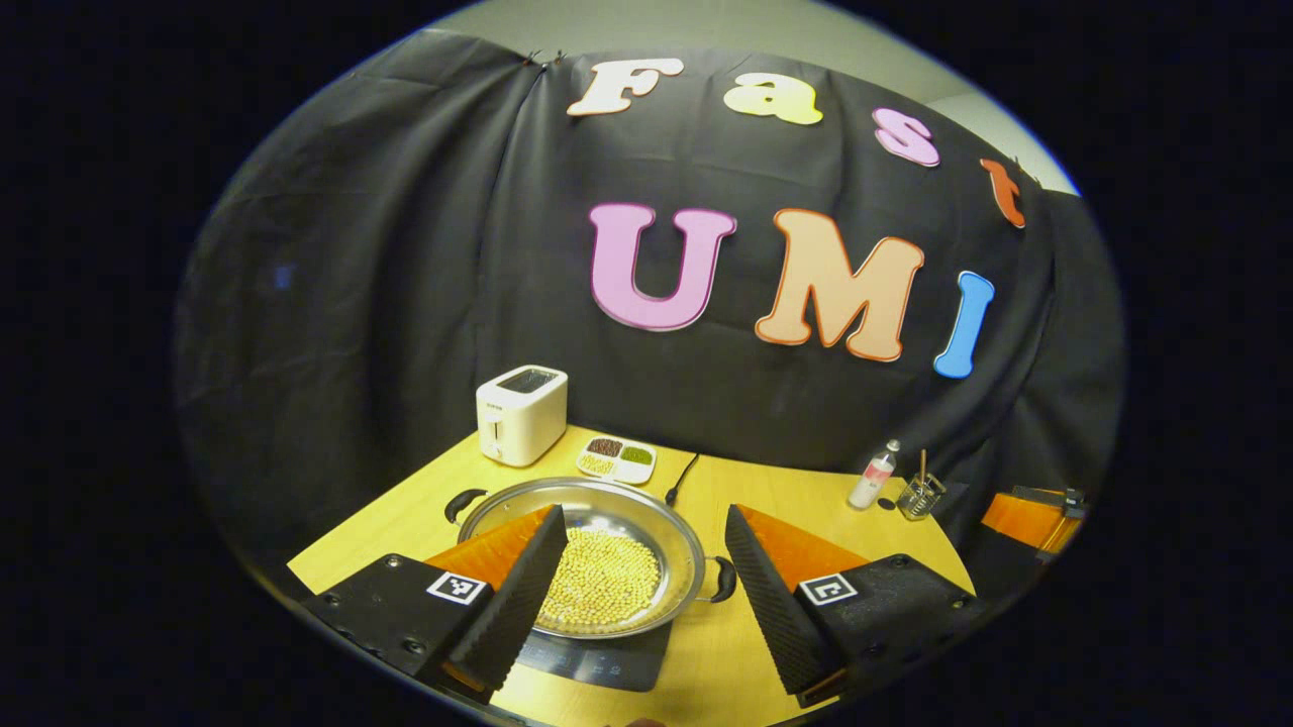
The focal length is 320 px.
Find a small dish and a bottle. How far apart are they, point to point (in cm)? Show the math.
Small dish: pixel (617, 459), depth ~ 62.6 cm
Bottle: pixel (874, 475), depth ~ 49.0 cm
Offset in the image plane ~ 51.1 cm
Depth offset = 62.6 - 49.0 = 13.6 cm
Distance = sqrt(offset in the image plane**2 + depth offset**2) = sqrt(51.1**2 + 13.6**2) = 52.9 cm
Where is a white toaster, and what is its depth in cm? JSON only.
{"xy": [521, 412], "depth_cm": 52.0}
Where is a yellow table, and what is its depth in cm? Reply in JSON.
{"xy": [788, 485], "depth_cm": 61.7}
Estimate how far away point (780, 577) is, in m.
0.075
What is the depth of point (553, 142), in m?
0.556
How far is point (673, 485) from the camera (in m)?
0.586
